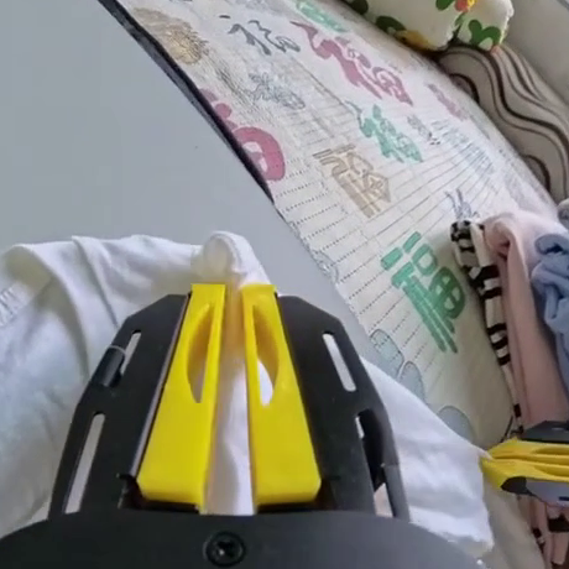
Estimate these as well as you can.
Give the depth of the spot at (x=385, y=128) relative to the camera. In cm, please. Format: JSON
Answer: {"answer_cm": 41.7}
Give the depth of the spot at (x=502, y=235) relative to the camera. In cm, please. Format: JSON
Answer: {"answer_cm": 30.9}
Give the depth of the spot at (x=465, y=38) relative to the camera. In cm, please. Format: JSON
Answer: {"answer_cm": 79.4}
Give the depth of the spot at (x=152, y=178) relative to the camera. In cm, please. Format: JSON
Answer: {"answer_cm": 20.8}
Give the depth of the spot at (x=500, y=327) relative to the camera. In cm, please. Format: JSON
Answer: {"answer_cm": 32.1}
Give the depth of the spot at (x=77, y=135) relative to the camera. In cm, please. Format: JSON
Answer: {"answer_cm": 19.4}
